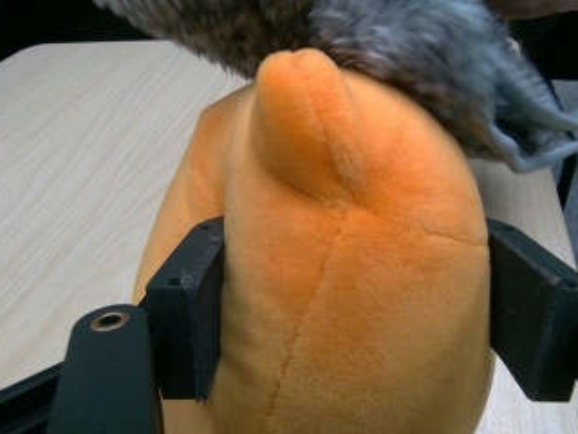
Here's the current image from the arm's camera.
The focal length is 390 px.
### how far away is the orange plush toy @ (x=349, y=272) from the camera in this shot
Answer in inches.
2.7in

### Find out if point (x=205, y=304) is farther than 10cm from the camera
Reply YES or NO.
NO

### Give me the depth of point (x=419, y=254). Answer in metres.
0.070m

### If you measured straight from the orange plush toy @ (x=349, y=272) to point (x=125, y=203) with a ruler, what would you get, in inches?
9.4in

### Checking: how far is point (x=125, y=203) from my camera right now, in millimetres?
275mm

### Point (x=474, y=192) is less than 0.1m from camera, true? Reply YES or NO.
YES

